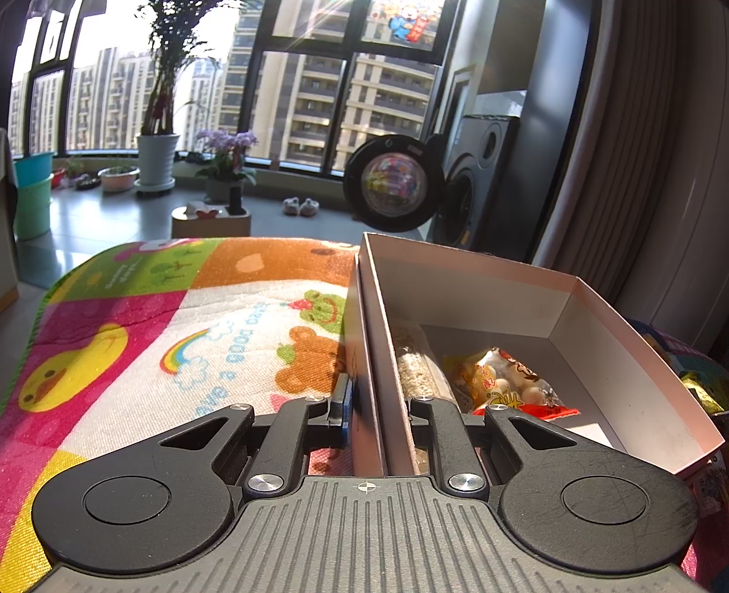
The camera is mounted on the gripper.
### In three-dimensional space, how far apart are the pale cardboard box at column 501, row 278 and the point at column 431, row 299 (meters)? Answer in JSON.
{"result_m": 0.058}

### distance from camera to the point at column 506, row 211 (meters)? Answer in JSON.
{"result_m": 1.009}

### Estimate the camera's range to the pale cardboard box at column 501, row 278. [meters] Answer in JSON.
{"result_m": 0.246}

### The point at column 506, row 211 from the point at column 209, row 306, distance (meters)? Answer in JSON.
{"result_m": 0.993}

